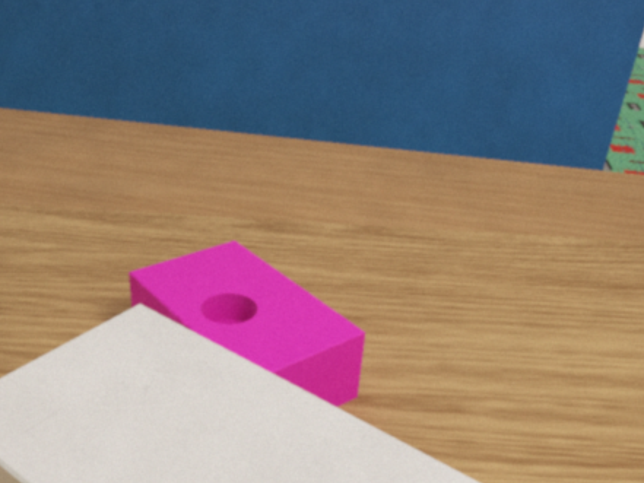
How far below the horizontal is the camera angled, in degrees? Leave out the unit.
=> 27
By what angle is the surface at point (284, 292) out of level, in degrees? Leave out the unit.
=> 0
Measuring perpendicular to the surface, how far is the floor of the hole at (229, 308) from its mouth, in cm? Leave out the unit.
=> 1.2
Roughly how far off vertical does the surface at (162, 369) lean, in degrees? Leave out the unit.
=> 90
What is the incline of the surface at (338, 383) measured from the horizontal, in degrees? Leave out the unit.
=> 90
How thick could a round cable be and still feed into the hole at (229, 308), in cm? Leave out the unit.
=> 2.1
